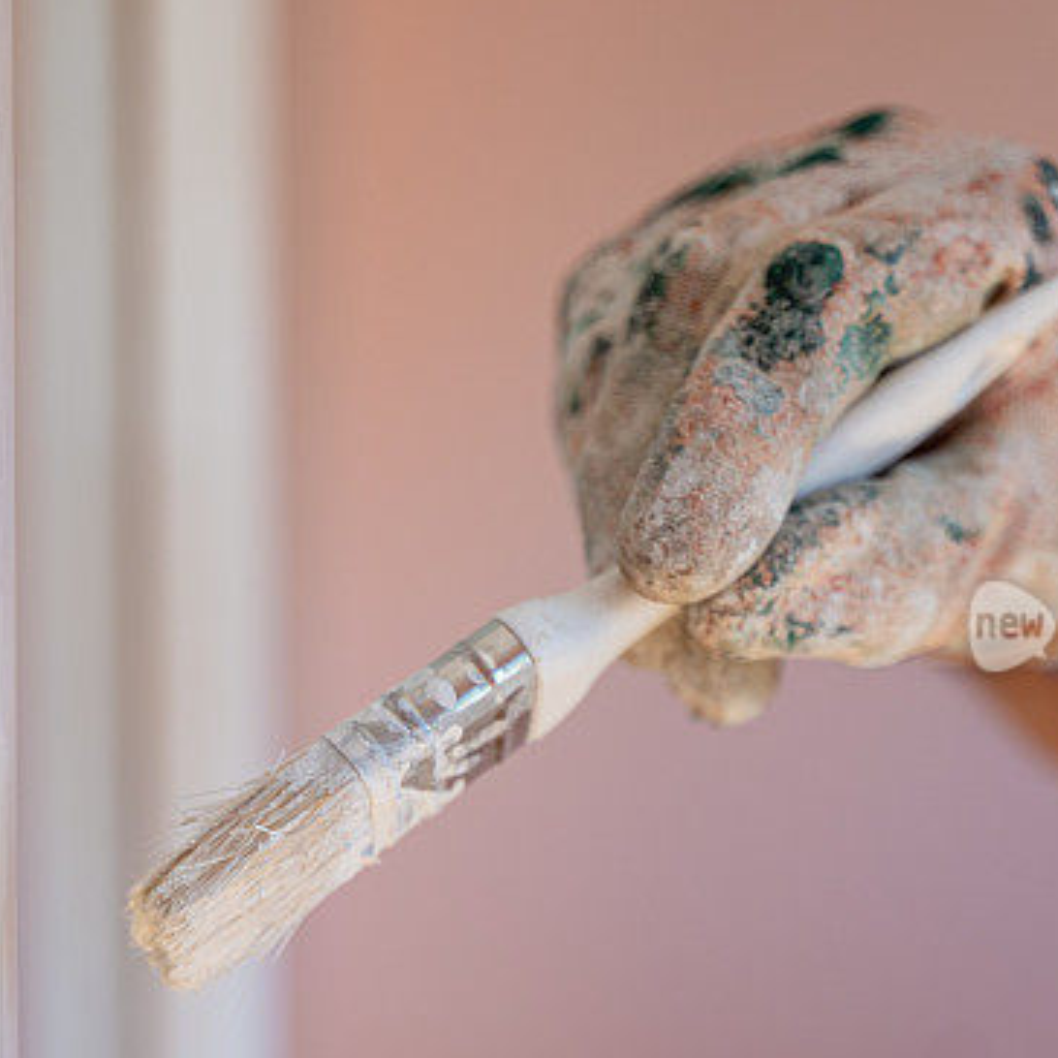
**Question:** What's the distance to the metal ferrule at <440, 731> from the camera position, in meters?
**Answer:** 0.266 m.

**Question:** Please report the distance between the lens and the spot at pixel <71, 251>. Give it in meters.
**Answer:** 0.301 m.

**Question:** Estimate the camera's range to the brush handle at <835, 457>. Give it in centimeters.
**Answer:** 27.7 cm.

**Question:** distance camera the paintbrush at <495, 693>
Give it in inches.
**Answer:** 10.6 in.

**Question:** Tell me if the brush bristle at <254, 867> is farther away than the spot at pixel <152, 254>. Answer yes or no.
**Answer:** No.

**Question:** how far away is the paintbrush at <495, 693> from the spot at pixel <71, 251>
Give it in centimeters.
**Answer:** 10.9 cm.

